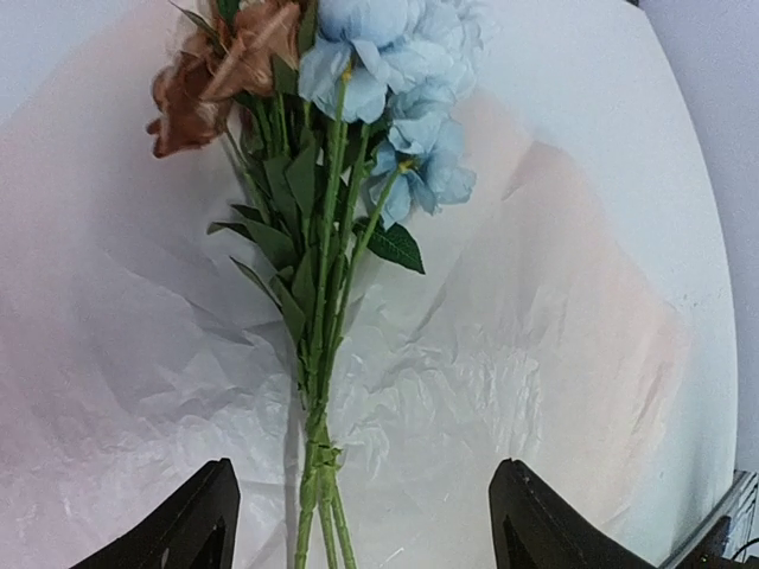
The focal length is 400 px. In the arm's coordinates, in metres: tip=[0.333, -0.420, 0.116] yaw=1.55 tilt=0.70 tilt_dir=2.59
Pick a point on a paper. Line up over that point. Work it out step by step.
Paper: at (536, 350)
Where the gripper would land: (287, 410)
Gap right in the image ~ 0.159 m
Gap up in the image ~ 0.026 m
Image right, in the arm's axes = (cos(yaw), sin(yaw)) = (cos(1.55), sin(1.55)) = (0.021, 1.000)
Image up, in the arm's axes = (-sin(yaw), cos(yaw)) = (-1.000, 0.021)
Move = gap right * image right + gap up * image up = 0.159 * (0.021, 1.000) + 0.026 * (-1.000, 0.021) = (-0.023, 0.160) m
Target = tip + move = (0.333, -0.420) + (-0.023, 0.160) = (0.310, -0.260) m
Length of the move = sqrt((-0.023)**2 + 0.160**2) = 0.162 m
Lined up before moving (within 0.02 m)? 0.162 >= 0.02, so no
